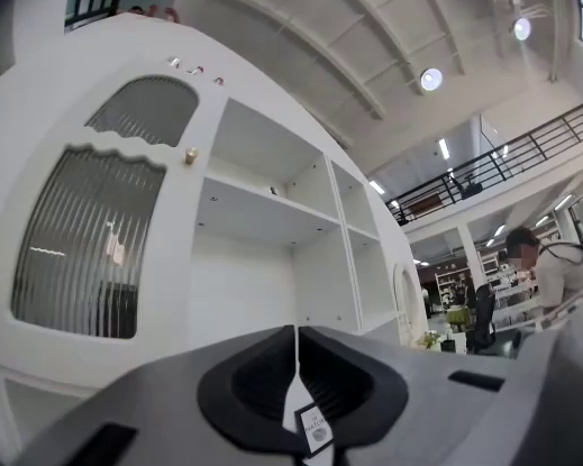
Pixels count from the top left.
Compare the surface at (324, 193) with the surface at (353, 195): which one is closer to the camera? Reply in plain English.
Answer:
The surface at (324, 193) is closer to the camera.
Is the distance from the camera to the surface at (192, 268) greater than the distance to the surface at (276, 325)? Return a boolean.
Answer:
false
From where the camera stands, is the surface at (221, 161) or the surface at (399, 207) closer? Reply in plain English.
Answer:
That would be the surface at (221, 161).
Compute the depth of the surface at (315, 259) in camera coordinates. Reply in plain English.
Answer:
Maybe 56.4 centimetres.
